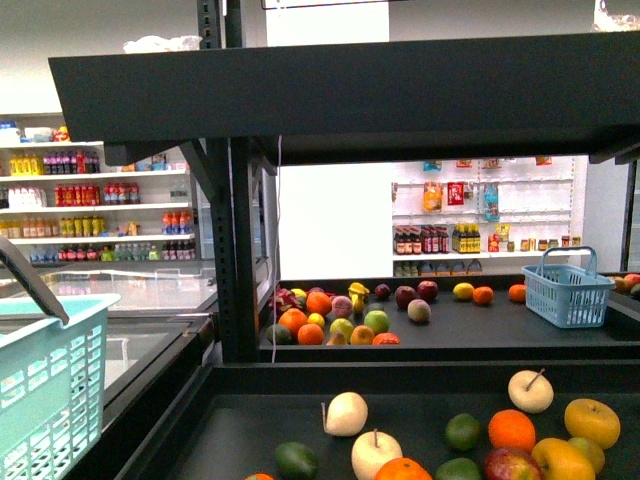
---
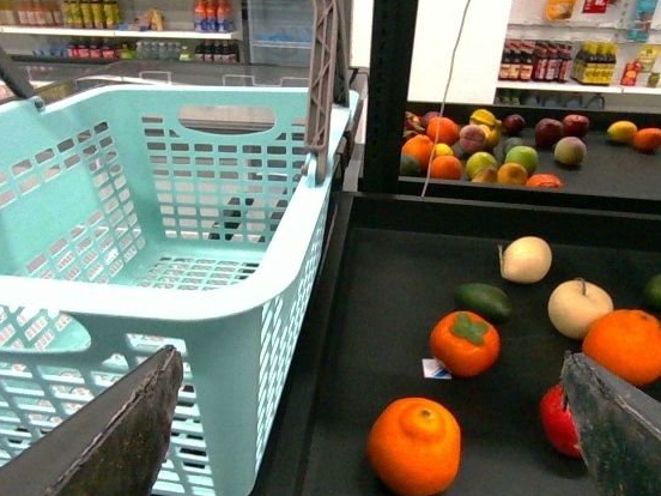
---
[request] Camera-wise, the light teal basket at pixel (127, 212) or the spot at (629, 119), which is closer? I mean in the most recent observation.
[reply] light teal basket at pixel (127, 212)
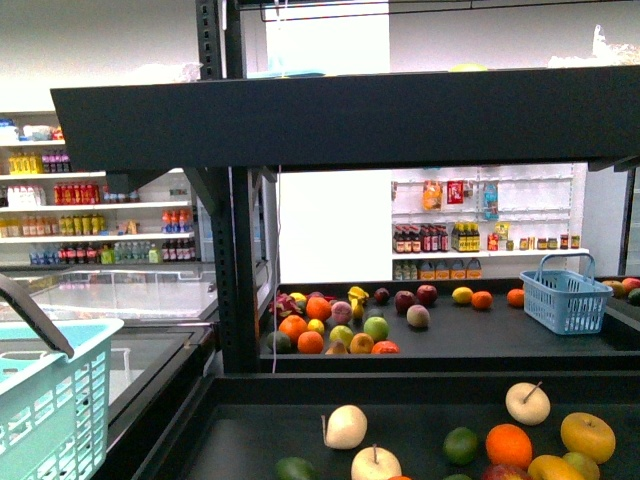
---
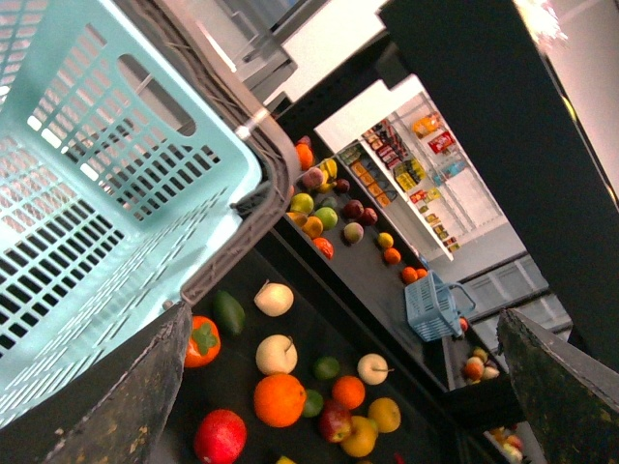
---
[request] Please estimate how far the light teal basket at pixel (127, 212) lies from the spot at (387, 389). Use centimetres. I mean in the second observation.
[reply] 37.3
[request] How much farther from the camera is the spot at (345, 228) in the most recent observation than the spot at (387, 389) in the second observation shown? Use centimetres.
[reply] 85.1
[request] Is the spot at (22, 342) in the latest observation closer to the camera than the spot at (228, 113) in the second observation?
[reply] yes
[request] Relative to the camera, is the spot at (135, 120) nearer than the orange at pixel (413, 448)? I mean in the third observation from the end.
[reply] no
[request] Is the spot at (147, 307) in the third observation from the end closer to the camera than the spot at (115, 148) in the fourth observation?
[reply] yes
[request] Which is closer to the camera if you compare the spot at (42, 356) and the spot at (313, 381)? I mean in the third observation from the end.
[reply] spot at (42, 356)
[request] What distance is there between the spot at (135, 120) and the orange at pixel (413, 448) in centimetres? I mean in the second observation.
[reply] 43.3
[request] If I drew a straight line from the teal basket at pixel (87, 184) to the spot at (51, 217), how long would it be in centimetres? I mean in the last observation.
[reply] 6.0
